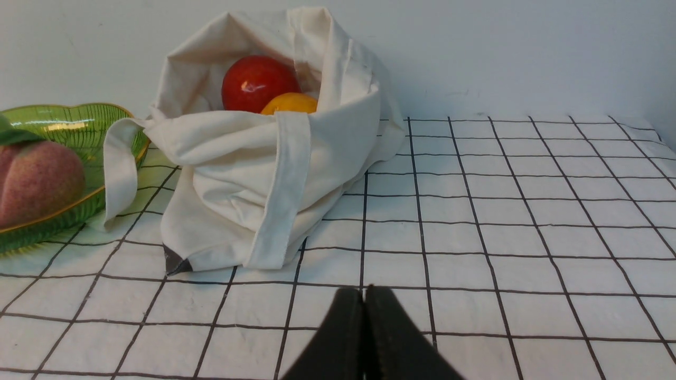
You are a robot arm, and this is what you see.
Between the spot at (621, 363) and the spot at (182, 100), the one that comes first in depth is the spot at (621, 363).
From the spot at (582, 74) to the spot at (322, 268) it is 38.8 cm.
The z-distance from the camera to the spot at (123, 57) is 53.7 cm.
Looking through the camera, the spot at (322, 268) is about 36.8 cm away.
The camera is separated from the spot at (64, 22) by 51.3 cm.
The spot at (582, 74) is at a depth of 54.5 cm.
